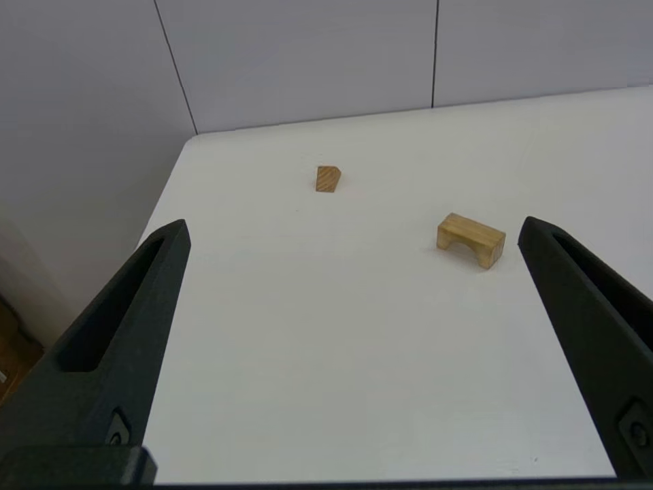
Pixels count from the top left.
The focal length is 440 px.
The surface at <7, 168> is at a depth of 78.0 centimeters.
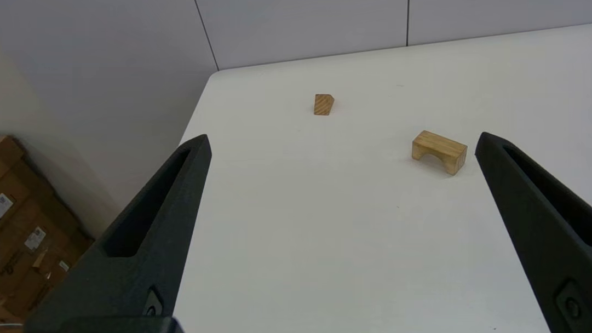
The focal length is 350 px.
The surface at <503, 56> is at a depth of 62.1 centimeters.
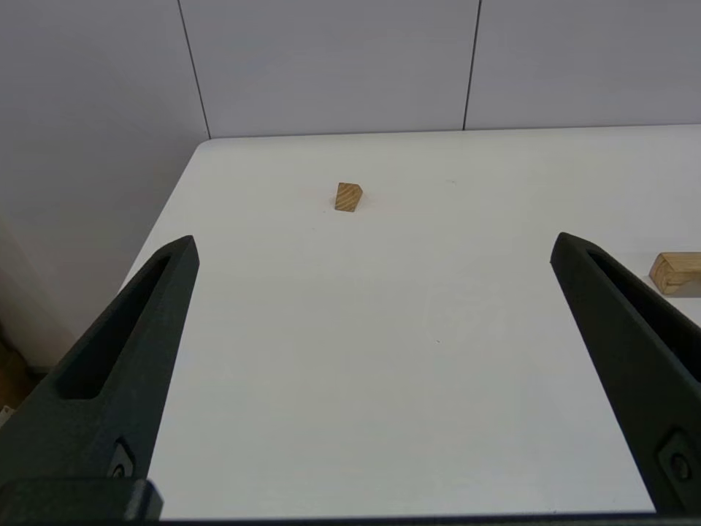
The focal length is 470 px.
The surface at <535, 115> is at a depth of 72.7 centimeters.
